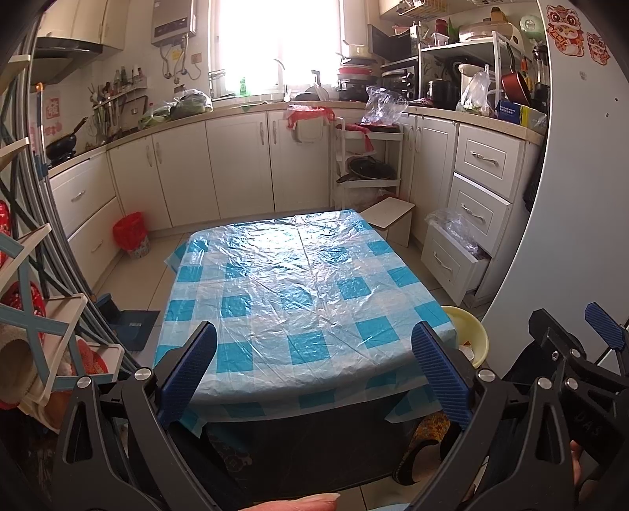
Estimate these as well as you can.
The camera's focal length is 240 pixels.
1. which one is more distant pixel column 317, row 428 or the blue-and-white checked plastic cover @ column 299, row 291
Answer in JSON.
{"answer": "pixel column 317, row 428"}
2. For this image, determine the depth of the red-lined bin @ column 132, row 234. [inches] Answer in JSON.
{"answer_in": 47}
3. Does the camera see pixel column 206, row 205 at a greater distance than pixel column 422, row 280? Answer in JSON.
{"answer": true}
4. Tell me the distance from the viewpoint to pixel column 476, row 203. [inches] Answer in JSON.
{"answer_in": 29}
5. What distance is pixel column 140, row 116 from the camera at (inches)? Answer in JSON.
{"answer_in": 49}
